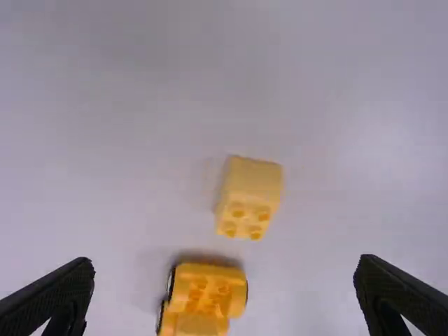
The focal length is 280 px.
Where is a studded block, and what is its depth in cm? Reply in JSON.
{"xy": [249, 197], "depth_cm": 15.7}
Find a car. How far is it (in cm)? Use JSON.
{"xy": [206, 290], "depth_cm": 19.9}
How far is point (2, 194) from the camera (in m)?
0.164
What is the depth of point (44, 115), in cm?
14.0
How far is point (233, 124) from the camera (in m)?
0.152
